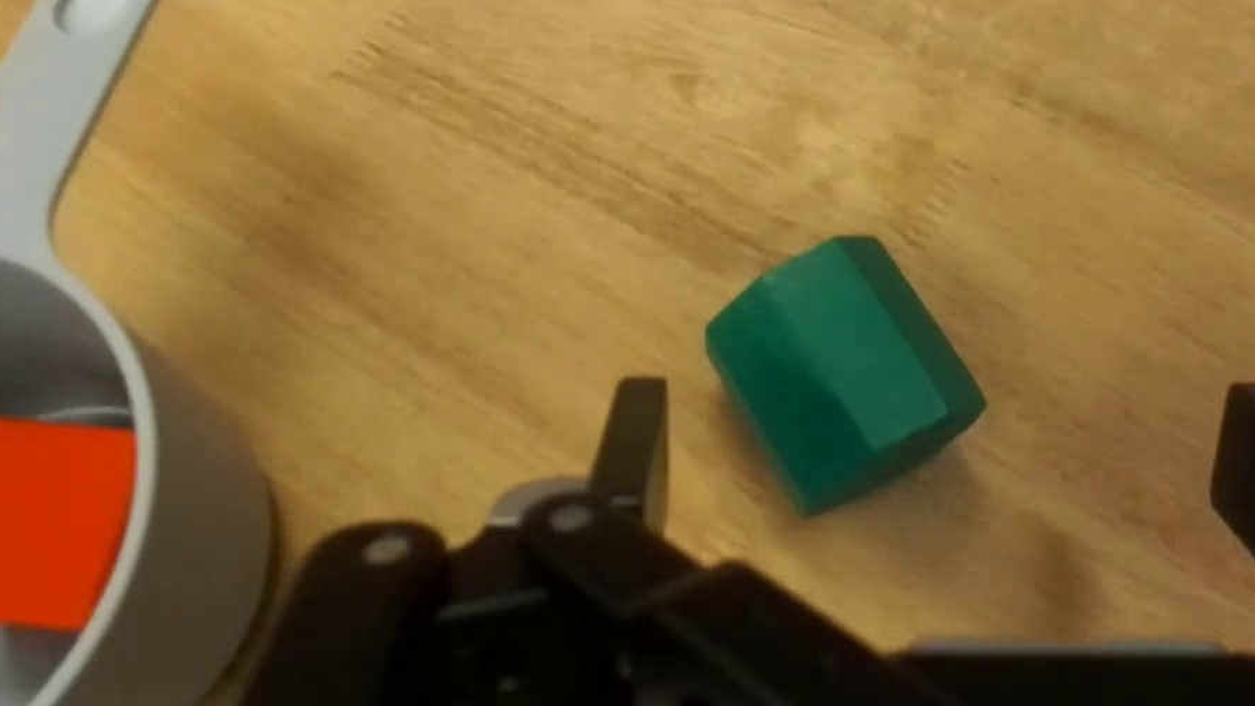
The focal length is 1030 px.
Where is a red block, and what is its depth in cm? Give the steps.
Position in the image: (21, 522)
Edges: (4, 625), (31, 420)
Size in pixels = sqrt((31 - 4)**2 + (625 - 420)**2) = 207 px
True size ~ 3.3 cm
Distance = focal length * true size / size in pixels = 1030 * 3.3 / 207 = 16.4 cm
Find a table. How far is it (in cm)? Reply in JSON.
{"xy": [1108, 68], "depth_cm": 23.7}
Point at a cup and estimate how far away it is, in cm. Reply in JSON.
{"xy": [205, 515], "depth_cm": 16.1}
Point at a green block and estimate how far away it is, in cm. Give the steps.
Position in the image: (846, 375)
Edges: (749, 424), (930, 315)
Size in pixels = sqrt((930 - 749)**2 + (424 - 315)**2) = 211 px
True size ~ 3.7 cm
Distance = focal length * true size / size in pixels = 1030 * 3.7 / 211 = 18.1 cm
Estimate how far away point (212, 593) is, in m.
0.166
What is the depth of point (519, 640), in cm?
11.3
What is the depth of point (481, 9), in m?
0.243
